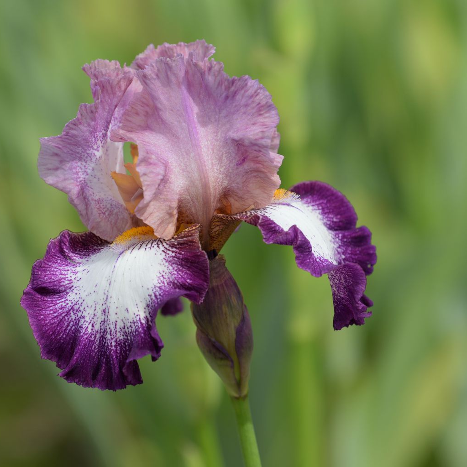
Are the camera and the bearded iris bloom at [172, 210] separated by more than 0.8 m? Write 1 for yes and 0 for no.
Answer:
0
